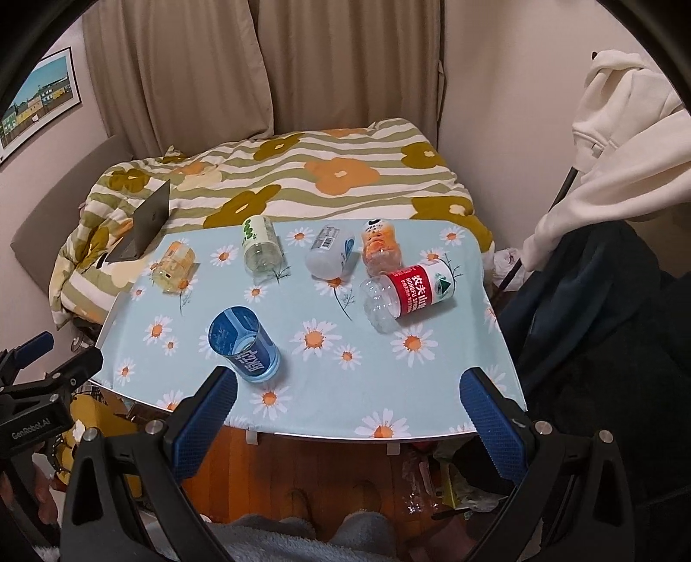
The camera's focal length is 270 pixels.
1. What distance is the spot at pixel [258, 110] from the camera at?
47 in, roughly.
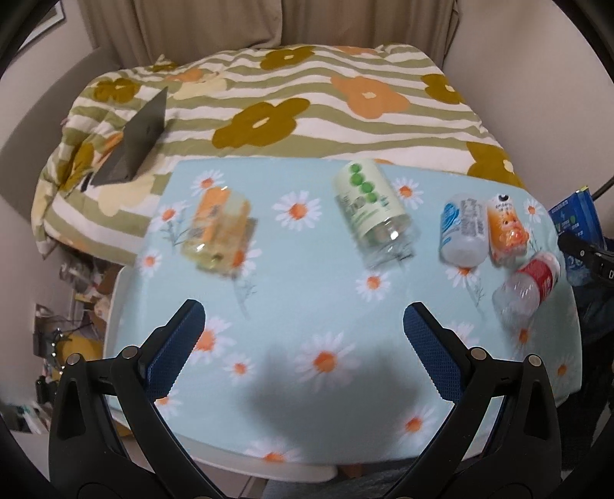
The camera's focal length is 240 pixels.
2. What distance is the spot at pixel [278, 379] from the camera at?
8 in, roughly.
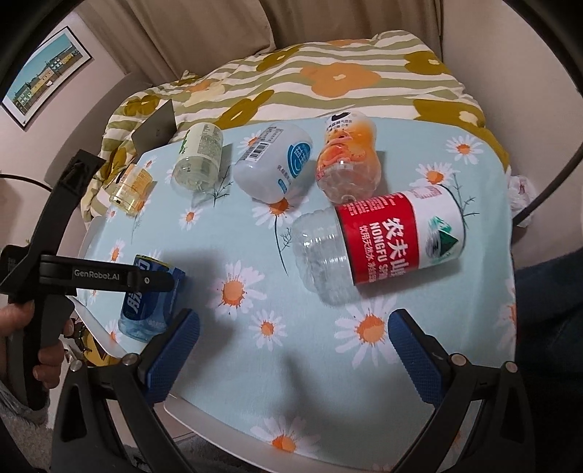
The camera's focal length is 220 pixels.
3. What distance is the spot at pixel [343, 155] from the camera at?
7 in, roughly.
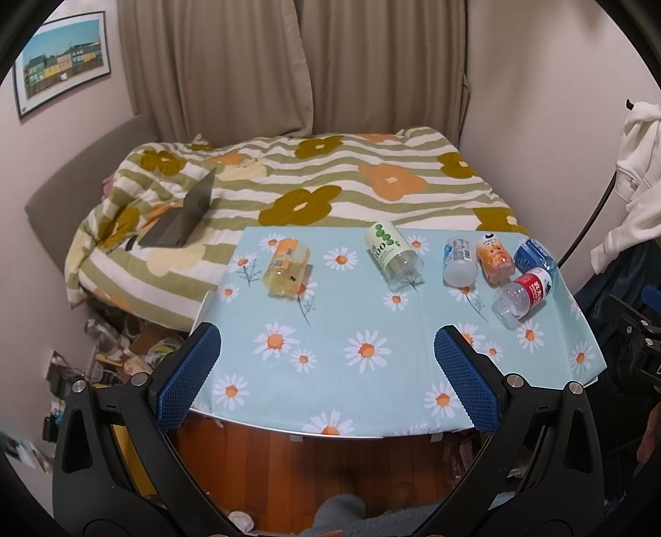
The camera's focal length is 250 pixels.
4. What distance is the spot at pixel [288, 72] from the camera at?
46 in, roughly.
